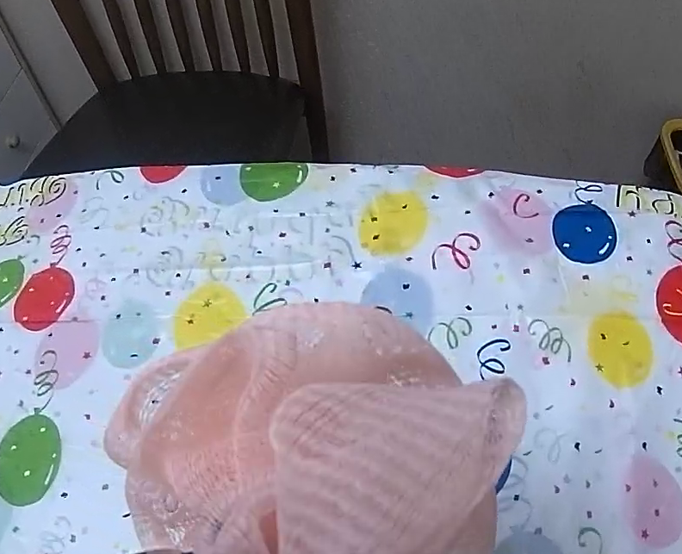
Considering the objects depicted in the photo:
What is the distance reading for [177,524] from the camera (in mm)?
110

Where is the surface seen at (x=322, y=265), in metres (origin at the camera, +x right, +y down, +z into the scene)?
(-0.010, -0.006, 0.349)

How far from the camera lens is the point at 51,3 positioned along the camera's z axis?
3.032 feet

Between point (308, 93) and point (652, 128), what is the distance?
66.0cm

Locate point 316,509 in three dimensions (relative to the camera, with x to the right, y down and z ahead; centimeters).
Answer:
(-0.3, 3.5, 9.2)

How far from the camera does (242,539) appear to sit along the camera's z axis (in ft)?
0.312

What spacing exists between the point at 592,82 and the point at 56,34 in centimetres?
94.9

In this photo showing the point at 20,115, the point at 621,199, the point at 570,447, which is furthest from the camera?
the point at 20,115

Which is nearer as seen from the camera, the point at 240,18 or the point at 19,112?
the point at 240,18

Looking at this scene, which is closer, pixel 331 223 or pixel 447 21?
pixel 331 223

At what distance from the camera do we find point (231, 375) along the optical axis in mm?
122

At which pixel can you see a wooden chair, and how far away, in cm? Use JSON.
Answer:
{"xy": [176, 5], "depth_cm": 95.8}

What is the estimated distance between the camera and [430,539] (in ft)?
0.302

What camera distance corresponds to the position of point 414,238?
0.352m

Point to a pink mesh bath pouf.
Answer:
(314, 445)

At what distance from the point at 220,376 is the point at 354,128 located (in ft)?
3.650

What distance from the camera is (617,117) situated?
111.0 centimetres

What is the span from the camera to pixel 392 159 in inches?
49.19

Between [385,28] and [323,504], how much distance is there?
1.031 m
